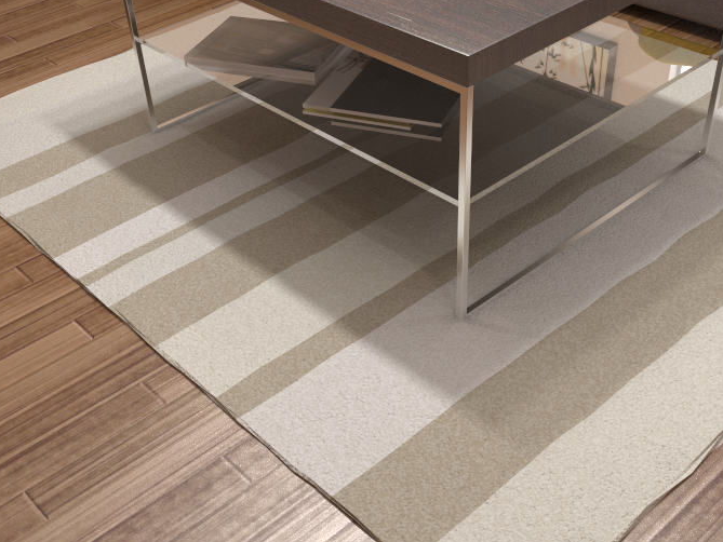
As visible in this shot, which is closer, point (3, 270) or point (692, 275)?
point (692, 275)

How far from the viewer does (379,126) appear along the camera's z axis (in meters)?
1.95

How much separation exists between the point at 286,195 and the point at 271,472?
32.9 inches

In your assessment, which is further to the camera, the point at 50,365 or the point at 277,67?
the point at 277,67

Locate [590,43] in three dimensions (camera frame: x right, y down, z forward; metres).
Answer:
(0.52, -0.52, 2.21)

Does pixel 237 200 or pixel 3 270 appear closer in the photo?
pixel 3 270

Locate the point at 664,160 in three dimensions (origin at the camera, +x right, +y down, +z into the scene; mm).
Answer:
(714, -261, 2293)

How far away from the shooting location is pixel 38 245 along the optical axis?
7.03 ft

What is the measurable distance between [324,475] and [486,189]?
0.59 meters

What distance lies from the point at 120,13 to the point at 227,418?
1.97 m

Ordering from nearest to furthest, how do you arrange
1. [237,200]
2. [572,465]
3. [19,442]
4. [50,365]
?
1. [572,465]
2. [19,442]
3. [50,365]
4. [237,200]

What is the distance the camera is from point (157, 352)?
1.84 m

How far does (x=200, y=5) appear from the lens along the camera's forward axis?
10.6 feet

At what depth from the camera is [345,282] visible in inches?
77.9

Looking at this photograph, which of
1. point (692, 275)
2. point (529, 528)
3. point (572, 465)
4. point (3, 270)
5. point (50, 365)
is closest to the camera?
point (529, 528)

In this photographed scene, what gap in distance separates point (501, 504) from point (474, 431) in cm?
16

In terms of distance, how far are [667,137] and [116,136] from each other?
1400mm

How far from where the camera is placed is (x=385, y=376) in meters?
1.75

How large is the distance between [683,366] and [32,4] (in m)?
2.57

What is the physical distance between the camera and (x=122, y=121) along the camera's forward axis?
102 inches

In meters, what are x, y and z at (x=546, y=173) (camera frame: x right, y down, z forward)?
(0.43, -0.23, 2.28)

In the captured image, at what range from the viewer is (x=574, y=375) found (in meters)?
1.73

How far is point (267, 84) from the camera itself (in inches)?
83.8
